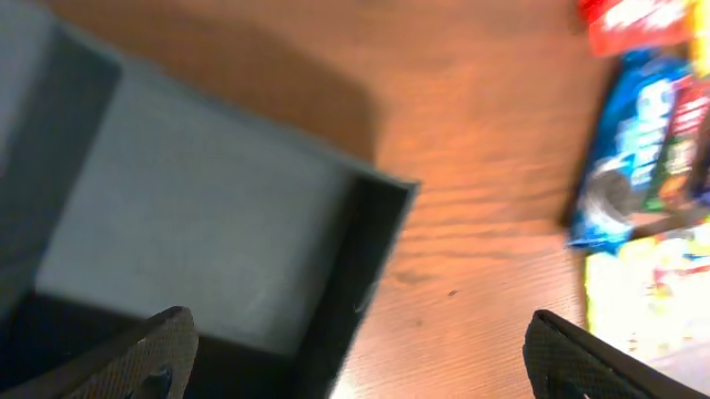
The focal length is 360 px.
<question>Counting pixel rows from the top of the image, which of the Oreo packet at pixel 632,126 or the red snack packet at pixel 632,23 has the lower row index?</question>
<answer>the red snack packet</answer>
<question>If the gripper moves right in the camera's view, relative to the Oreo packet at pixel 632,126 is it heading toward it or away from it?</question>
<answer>toward it</answer>
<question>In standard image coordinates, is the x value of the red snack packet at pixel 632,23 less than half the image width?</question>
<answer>no</answer>
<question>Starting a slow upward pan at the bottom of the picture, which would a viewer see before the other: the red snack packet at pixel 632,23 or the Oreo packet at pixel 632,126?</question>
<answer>the Oreo packet</answer>
